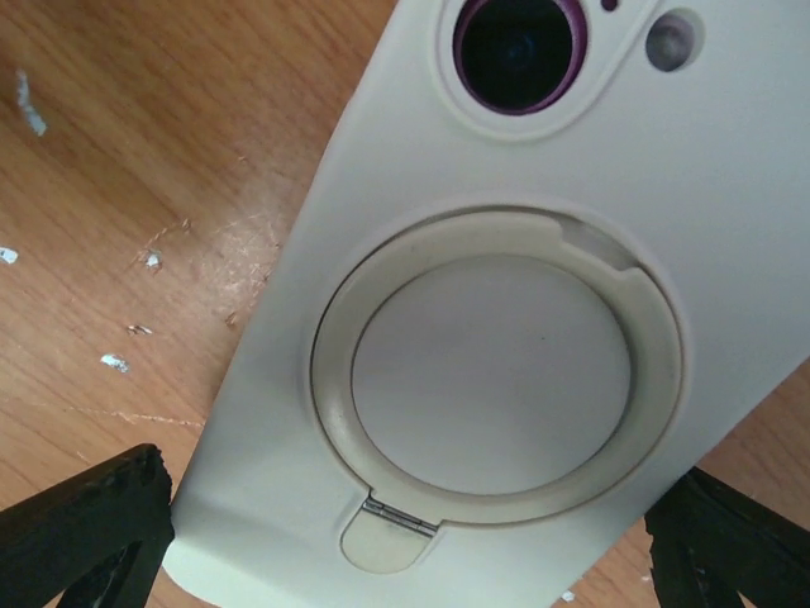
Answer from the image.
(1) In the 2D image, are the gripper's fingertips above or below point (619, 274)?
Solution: The gripper's fingertips appear below point (619, 274) in the 2D image.
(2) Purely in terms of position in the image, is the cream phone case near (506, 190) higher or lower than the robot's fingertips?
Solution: The cream phone case near (506, 190) is higher in the image.
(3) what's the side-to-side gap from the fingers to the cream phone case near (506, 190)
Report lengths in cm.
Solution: Probably 1.2cm to the right.
